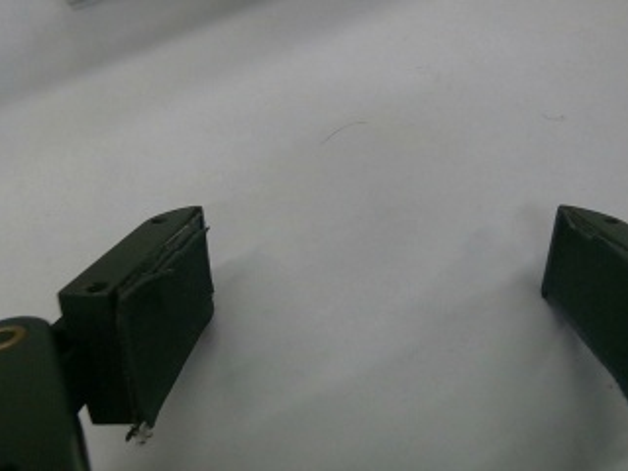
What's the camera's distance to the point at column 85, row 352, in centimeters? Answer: 6.7
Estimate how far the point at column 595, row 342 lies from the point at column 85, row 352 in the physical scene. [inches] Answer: 3.5
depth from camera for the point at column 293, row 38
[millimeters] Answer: 148
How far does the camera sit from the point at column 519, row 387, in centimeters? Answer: 9.1
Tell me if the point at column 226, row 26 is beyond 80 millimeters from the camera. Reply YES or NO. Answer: YES
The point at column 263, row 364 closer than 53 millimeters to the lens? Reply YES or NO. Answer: NO
